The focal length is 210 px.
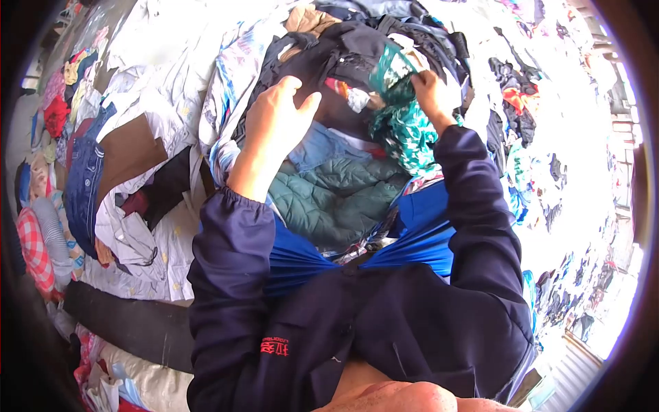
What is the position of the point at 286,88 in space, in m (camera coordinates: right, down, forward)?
(-0.054, -0.148, 0.262)

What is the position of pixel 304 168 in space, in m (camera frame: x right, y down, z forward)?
(-0.069, -0.090, 0.695)

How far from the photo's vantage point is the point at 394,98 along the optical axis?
50.2 cm

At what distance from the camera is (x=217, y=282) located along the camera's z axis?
0.25 m

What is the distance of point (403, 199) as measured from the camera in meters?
0.60

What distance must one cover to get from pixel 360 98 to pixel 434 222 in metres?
0.44

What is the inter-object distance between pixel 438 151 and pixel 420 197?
0.18 meters

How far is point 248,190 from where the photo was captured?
0.26 m

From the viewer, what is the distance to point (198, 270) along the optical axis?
10.19 inches

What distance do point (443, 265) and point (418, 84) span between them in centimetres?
40.8

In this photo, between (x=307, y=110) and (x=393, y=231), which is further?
(x=393, y=231)

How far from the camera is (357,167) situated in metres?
0.74

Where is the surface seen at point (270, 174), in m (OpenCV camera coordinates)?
(-0.074, -0.029, 0.275)

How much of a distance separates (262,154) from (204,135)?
59.2cm

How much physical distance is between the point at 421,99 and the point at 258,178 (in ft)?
1.15

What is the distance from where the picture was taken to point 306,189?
0.71 metres

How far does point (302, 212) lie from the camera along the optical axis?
0.60 meters

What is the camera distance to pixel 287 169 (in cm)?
71.5

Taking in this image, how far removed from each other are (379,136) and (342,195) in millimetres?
247

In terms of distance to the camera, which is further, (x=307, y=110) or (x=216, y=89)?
(x=216, y=89)
